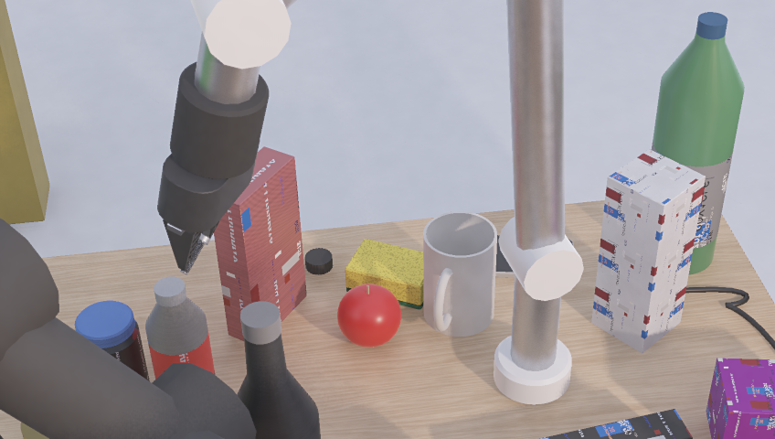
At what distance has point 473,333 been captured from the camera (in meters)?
1.32

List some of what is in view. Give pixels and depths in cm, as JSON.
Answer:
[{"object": "bottle", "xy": [702, 123], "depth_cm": 126.1}, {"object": "box", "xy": [646, 249], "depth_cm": 121.2}]

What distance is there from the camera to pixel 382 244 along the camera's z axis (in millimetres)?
1392

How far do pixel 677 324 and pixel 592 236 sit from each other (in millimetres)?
175

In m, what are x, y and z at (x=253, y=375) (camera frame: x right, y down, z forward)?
(-0.104, 0.121, 0.930)

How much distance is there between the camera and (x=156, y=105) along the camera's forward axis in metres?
2.85

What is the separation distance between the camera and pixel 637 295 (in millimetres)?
1253

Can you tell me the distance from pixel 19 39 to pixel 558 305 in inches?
91.02

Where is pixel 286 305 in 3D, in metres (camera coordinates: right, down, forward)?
(-0.113, 0.097, 1.341)

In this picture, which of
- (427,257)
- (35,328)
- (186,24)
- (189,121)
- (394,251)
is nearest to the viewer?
(35,328)

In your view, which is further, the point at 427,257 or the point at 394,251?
the point at 394,251

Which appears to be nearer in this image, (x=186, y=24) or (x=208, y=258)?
(x=208, y=258)

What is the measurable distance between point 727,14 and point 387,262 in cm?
207.2

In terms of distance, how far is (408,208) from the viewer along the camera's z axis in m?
2.51

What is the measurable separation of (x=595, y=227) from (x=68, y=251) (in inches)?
51.85

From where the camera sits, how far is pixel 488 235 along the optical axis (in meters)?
1.30

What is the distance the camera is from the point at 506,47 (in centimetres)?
303.2

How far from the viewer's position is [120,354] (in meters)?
1.19
